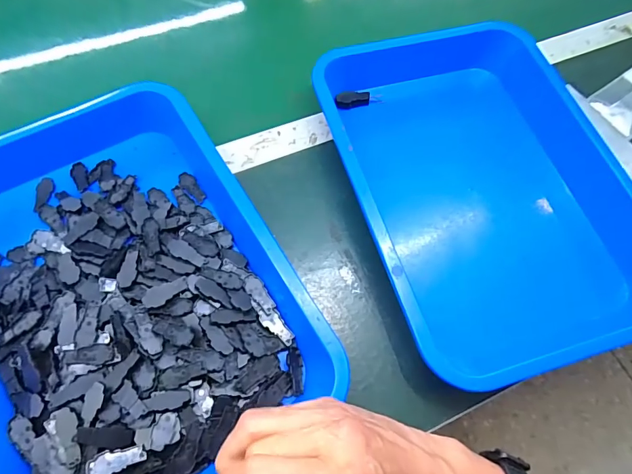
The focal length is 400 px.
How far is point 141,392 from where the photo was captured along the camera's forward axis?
0.307 meters

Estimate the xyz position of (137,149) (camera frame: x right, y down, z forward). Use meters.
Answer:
(-0.191, -0.093, 0.416)

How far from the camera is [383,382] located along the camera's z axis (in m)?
0.354

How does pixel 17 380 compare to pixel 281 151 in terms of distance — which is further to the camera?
pixel 281 151

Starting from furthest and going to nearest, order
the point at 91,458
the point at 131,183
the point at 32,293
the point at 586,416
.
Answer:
the point at 586,416 > the point at 131,183 > the point at 32,293 > the point at 91,458

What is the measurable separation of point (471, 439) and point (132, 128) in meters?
1.060

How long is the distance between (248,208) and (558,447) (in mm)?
1109

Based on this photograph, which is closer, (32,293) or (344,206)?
(32,293)

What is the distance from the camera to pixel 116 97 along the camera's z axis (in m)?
0.392

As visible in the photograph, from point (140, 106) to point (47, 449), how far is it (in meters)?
0.314

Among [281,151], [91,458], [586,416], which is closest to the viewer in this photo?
[91,458]

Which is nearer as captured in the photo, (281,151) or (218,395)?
(218,395)

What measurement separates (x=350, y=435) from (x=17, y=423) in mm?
262

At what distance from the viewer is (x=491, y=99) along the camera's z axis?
0.486 metres

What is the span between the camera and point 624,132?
1.569 feet

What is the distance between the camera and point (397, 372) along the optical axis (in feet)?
1.175

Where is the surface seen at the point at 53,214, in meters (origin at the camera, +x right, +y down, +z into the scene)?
(-0.255, -0.022, 0.373)

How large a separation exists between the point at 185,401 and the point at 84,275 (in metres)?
0.143

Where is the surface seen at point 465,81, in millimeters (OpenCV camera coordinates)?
(178, -187, 491)

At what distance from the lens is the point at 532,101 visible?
46.2cm

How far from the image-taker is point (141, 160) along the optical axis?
410 mm

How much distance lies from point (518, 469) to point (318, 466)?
160 millimetres

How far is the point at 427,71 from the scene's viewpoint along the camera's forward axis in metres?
0.492
